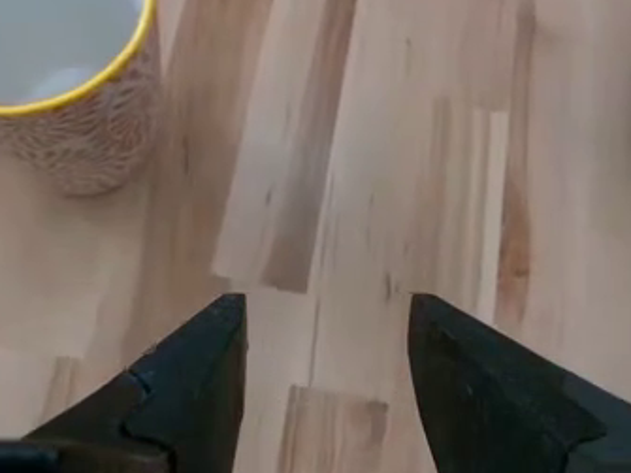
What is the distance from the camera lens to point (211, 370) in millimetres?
75

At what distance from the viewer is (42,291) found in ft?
0.858

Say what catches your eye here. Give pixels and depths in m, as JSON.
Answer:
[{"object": "yellow-rimmed mug", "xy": [16, 23], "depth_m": 0.239}]

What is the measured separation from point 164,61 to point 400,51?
122 millimetres

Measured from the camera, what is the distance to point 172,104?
29.3 centimetres

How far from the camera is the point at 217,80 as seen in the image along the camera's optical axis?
0.985ft

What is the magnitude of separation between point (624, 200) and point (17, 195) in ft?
0.971

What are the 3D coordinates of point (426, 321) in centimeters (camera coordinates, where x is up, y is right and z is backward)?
(-1.3, 1.7, -9.8)

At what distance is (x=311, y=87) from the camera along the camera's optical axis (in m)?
0.307

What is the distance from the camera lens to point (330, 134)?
302mm

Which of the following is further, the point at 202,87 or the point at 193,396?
the point at 202,87

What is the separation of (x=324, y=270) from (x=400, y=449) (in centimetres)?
8.4

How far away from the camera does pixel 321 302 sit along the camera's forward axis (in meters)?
0.279

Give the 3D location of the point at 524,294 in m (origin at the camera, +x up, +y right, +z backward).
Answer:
(-0.027, 0.098, -0.295)

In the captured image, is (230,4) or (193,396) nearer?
(193,396)

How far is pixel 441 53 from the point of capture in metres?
0.323

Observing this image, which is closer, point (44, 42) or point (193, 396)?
point (193, 396)

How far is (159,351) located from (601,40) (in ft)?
1.109
